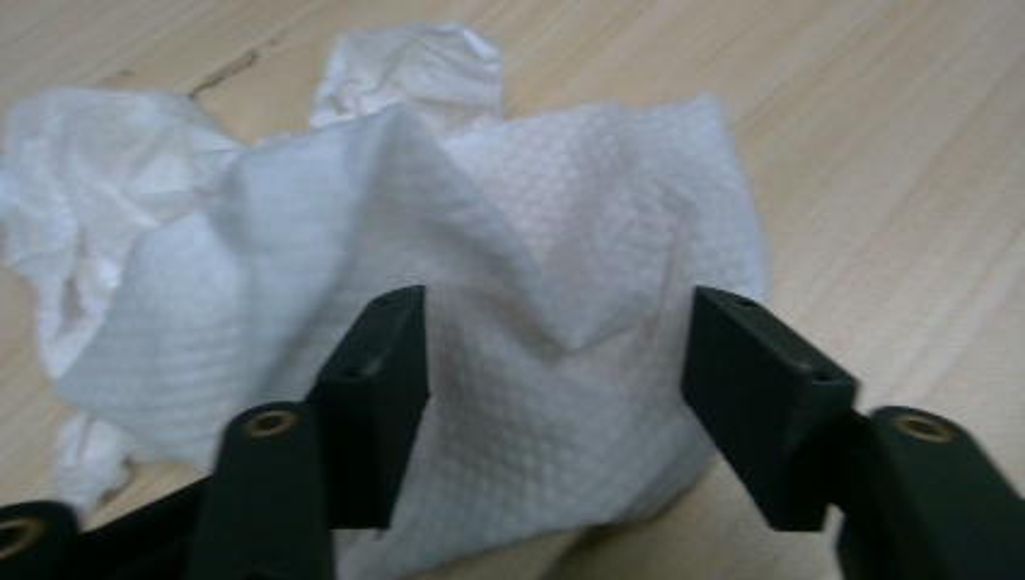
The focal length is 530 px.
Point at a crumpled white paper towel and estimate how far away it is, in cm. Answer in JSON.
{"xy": [300, 230], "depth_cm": 9.8}
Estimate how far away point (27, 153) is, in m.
0.141
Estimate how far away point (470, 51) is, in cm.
13.9
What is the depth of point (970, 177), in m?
0.120
